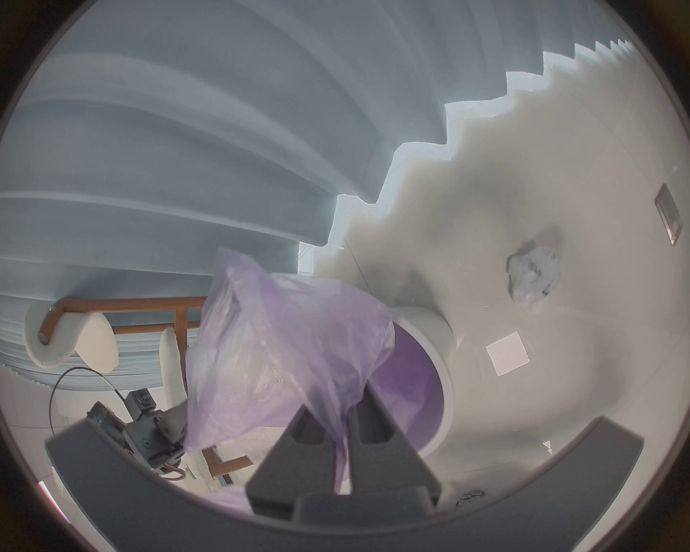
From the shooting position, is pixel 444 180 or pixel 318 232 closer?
pixel 444 180

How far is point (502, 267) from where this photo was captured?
0.951 feet

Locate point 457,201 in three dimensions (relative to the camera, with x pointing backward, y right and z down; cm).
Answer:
(-34.5, 24.8, -16.5)

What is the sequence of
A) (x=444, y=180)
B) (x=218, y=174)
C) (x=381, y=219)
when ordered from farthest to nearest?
(x=381, y=219) > (x=444, y=180) > (x=218, y=174)

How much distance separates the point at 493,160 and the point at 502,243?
18.7 centimetres

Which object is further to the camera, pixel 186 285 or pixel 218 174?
pixel 186 285

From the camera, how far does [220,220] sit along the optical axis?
30.3cm

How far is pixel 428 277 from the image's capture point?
38.6 centimetres

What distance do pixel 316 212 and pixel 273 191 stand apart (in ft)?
0.435

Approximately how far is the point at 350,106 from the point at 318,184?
209mm

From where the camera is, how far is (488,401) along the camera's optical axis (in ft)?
0.913

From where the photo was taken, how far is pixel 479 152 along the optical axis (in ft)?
1.000

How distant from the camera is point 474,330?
31.8 centimetres

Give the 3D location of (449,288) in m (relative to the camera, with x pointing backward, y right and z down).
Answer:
(-0.357, 0.222, 0.021)

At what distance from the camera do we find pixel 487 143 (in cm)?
29.1

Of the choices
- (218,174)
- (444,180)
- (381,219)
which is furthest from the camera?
(381,219)

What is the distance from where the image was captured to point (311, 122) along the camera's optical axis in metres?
0.232

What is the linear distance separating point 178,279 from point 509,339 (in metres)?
0.844

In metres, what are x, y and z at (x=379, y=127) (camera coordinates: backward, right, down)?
(-0.333, 0.080, -0.328)

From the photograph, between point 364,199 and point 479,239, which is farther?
point 364,199

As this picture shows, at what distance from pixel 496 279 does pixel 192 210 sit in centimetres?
57.4

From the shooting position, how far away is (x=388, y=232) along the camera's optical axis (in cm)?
45.0

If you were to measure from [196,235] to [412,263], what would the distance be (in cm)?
51.3
